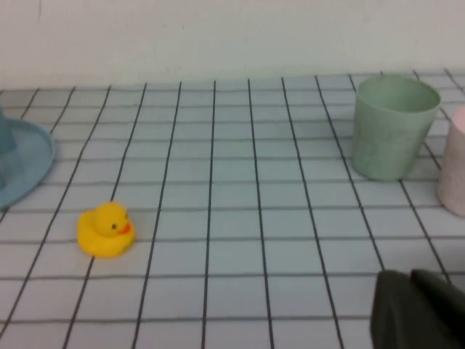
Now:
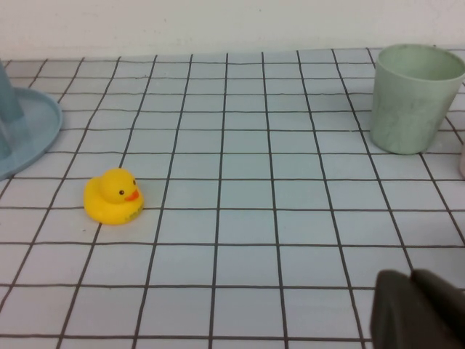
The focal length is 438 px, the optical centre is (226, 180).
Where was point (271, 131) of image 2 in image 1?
[258, 159]
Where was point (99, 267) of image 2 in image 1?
[92, 302]
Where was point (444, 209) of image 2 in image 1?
[423, 235]
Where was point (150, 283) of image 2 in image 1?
[142, 318]
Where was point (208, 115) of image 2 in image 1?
[197, 144]
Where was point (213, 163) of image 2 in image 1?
[203, 194]
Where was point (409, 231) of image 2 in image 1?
[390, 259]
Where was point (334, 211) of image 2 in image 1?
[319, 239]
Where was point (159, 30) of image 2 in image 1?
[148, 59]
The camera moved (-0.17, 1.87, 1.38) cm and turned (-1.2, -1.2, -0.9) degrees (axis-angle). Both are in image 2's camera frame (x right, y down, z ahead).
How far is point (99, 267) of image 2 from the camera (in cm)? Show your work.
In image 1: (92, 302)
Lens distortion: small
Without the rotation = (92, 302) rotated by (1.2, 1.2, 0.9) degrees = (101, 289)
Disparity in y = 289 - 267 = 22 px
Pixels from centre = 289 - 180 = 109 px
Depth = (focal length * move down - pixels from centre * move ahead) / disparity = (438 * 1.87 - 109 * 1.38) / 22 = (819.06 - 150.42) / 22 = 668.64 / 22 = 30.4 cm
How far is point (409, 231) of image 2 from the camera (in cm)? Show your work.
In image 1: (390, 259)
Lens distortion: small
Without the rotation = (390, 259) rotated by (1.2, 1.2, 0.9) degrees = (399, 253)
Disparity in y = 253 - 231 = 22 px
Pixels from centre = 253 - 180 = 73 px
Depth = (focal length * move down - pixels from centre * move ahead) / disparity = (438 * 1.87 - 73 * 1.38) / 22 = (819.06 - 100.74) / 22 = 718.32 / 22 = 32.7 cm
